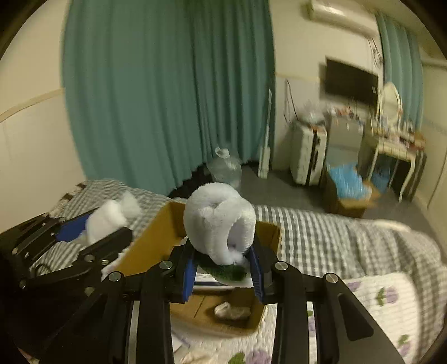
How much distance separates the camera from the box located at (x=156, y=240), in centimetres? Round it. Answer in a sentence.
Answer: The box located at (x=156, y=240) has a depth from the camera of 30 cm.
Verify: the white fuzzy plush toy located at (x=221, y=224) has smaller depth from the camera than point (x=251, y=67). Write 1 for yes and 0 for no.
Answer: 1
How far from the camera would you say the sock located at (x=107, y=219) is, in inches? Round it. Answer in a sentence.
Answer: The distance between the lens and the sock located at (x=107, y=219) is 5 in.
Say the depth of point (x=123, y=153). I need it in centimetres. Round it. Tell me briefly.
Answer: Point (x=123, y=153) sits 94 cm from the camera.
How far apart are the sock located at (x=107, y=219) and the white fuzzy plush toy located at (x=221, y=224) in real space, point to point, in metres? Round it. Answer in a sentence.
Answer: distance from the sock located at (x=107, y=219) to the white fuzzy plush toy located at (x=221, y=224) is roughly 0.12 m
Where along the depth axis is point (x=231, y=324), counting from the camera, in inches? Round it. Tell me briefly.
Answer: The range from the camera to point (x=231, y=324) is 9 in.
